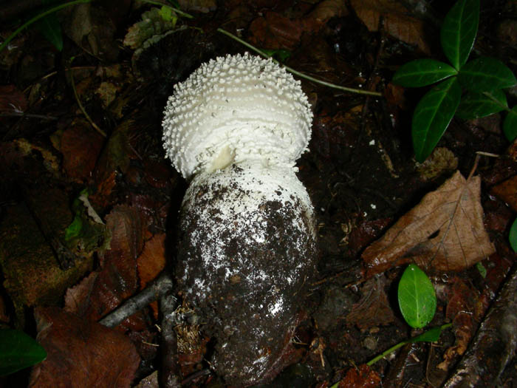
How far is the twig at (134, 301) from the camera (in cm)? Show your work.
Endpoints: (105, 326), (171, 278)
Actual size: about 3.6 cm
Apparent size = sqrt((171 - 105)^2 + (326 - 278)^2) = 82 px
Focal length: about 570 px
Distance = focal length * actual size / apparent size = 570 * 3.6 / 82 = 25.0 cm
